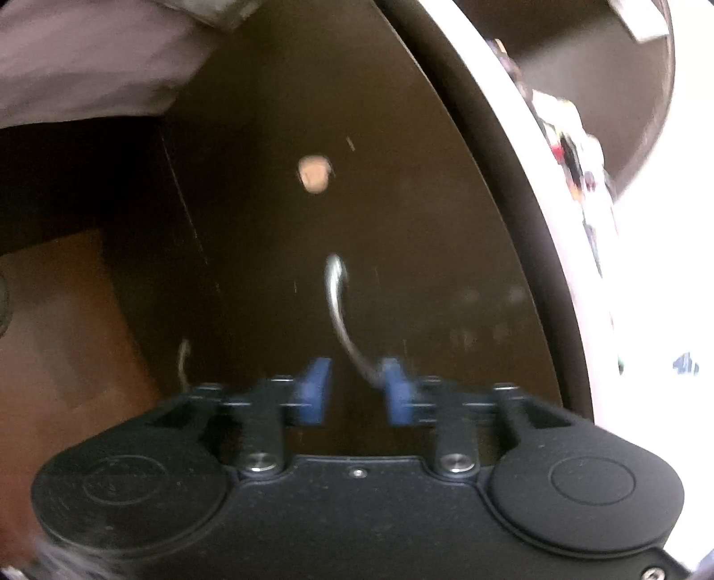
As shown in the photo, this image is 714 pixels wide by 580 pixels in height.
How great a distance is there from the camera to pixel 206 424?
2.74 inches

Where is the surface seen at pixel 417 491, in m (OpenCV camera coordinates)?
(0.010, 0.035, 0.050)

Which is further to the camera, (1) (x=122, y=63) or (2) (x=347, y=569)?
(1) (x=122, y=63)

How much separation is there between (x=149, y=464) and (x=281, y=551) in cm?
3.4

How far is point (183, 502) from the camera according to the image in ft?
0.137

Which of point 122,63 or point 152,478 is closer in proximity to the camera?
point 152,478

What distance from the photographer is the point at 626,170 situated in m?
0.313

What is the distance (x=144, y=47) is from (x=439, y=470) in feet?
0.978

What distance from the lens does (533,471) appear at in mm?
51

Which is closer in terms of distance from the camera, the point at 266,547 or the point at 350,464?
the point at 266,547

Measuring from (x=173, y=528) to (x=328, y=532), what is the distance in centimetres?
2.5

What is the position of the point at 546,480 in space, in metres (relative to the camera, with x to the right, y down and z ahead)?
(0.035, 0.035, 0.047)

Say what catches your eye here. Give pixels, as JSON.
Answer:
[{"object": "curved metal handle", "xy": [336, 287]}, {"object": "dark drawer", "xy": [357, 223]}]

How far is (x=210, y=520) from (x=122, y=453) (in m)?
0.029

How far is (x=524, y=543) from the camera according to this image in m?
0.035

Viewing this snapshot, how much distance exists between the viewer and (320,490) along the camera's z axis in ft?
0.166

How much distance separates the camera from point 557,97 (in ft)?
1.077

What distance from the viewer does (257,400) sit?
0.278ft
